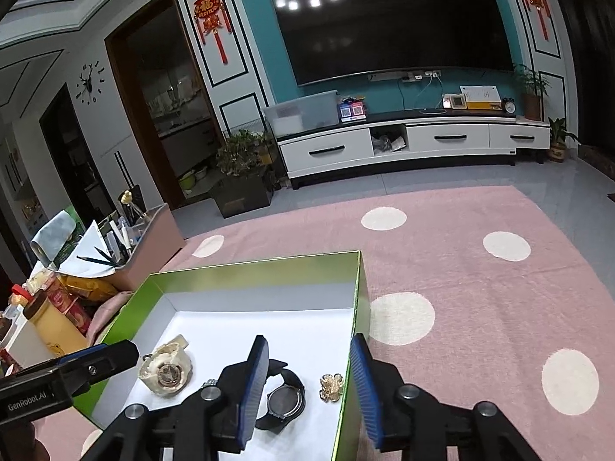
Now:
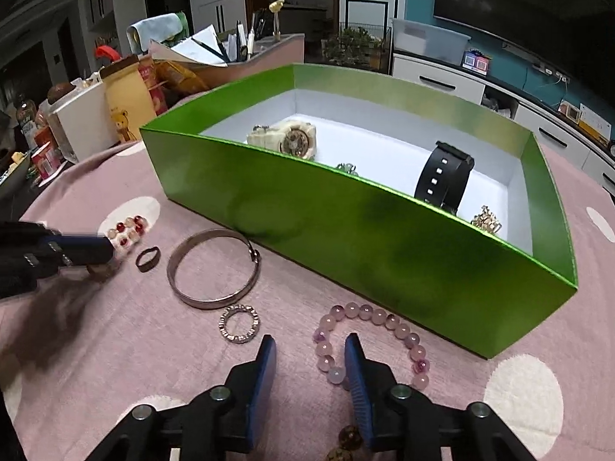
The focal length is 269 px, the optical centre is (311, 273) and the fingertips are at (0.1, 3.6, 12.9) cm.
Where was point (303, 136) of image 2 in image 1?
[172, 366]
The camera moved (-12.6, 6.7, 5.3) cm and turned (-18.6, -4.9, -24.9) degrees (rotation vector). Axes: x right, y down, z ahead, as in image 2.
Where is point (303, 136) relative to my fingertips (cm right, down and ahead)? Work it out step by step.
Same point in image 1: (172, 366)
Lens distortion: too large to triangulate
Estimated depth ≈ 20.5 cm
Right of the camera ≈ -0.7 cm
Down from the camera ≈ -11.6 cm
From the fingertips = (right, down, depth) - fingertips = (-0.7, -11.6, 20.5) - (0.1, 3.6, 12.9) = (-0.8, -15.2, 7.6) cm
Would closing now pinch that exact spot? no
